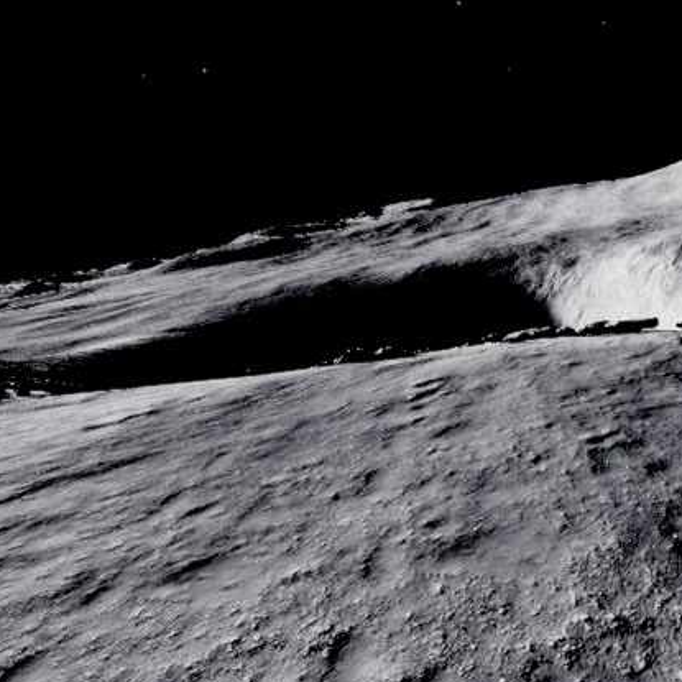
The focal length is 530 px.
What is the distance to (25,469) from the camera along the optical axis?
14625 mm

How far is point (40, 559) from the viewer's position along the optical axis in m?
9.76

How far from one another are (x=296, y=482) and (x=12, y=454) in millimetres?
10215

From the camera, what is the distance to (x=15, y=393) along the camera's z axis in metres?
31.1

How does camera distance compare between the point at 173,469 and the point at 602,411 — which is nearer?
the point at 602,411

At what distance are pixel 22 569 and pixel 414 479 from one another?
6841 millimetres

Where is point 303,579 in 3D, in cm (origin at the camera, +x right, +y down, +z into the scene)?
(-50, 327, 776)

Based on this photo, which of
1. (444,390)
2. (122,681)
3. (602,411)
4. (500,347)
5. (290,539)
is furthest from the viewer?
(500,347)

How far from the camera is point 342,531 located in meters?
8.73

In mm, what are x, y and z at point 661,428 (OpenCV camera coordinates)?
(6320, 1685, 10315)

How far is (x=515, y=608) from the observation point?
649cm

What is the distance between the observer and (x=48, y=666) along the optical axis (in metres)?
7.12

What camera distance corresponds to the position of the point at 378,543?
8.24m

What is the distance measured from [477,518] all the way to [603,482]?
7.43 ft

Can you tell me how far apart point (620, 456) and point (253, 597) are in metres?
6.61

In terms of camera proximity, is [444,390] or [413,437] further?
[444,390]

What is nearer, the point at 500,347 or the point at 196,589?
the point at 196,589

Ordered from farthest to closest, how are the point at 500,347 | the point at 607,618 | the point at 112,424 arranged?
the point at 500,347
the point at 112,424
the point at 607,618

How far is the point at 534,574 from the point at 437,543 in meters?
1.46

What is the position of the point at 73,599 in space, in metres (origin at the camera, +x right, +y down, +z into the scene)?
(-3.93, 3.76, 8.42)

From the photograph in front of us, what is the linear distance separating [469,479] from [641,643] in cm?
402

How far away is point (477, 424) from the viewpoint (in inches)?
467

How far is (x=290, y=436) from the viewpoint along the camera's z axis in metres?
13.3
